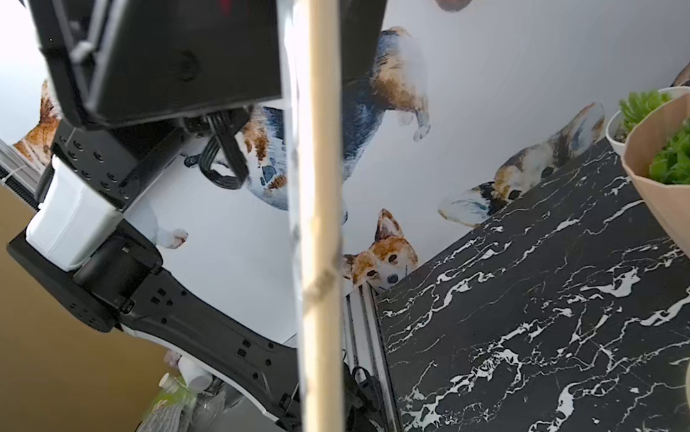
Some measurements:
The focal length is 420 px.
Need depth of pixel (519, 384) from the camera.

That's 45.3 centimetres.

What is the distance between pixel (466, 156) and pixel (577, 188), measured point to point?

Around 16.6 centimetres.

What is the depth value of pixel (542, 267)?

54.4 centimetres from the camera.

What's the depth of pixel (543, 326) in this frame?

Somewhere near 48.3 centimetres.

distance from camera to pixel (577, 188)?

Maybe 60.3 centimetres.

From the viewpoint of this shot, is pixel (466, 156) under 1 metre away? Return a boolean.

true

